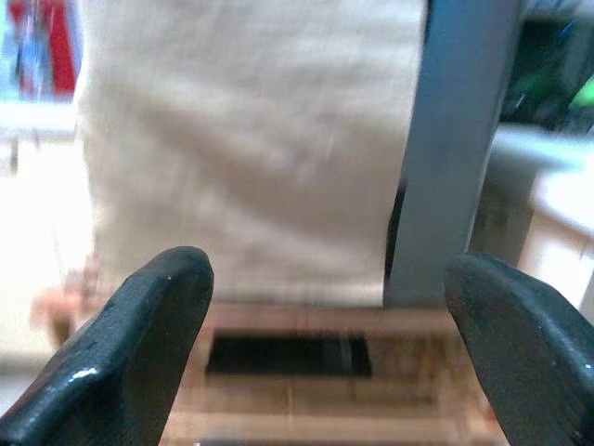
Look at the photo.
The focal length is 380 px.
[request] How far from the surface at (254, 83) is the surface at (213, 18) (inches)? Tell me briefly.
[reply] 2.5 inches
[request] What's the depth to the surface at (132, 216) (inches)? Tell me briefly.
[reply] Maybe 17.1 inches.
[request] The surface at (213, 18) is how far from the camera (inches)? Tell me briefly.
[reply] Around 13.1 inches.
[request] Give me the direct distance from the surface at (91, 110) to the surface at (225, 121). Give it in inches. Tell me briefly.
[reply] Roughly 5.5 inches in a straight line.
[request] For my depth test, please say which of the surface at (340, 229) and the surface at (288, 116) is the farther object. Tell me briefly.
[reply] The surface at (340, 229).
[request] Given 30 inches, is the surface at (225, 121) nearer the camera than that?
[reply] yes
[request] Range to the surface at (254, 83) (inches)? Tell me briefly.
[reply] Roughly 14.0 inches from the viewpoint.
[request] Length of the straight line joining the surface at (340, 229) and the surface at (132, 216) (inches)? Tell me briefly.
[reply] Roughly 9.4 inches in a straight line.
